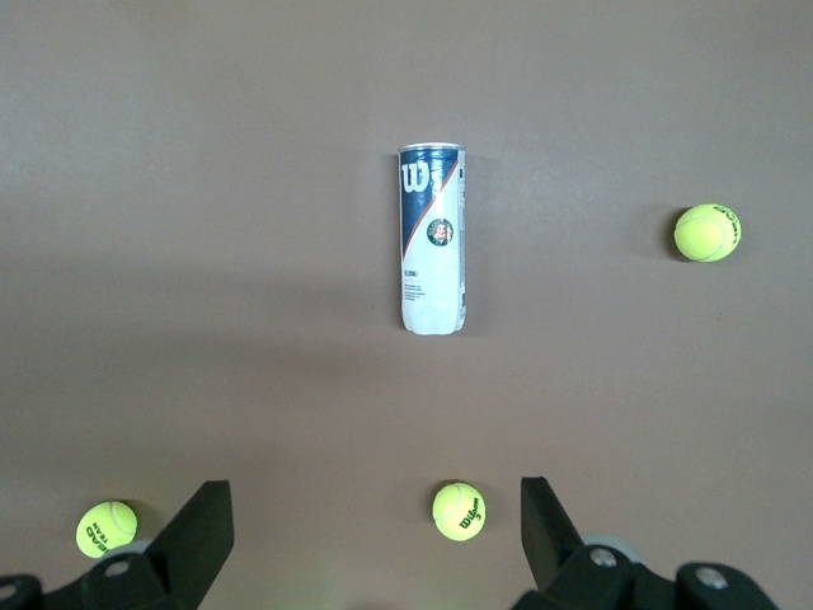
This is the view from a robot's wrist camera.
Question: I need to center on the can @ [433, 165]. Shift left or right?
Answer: Right, I think.

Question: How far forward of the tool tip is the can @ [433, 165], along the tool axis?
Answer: Estimated 15 in.

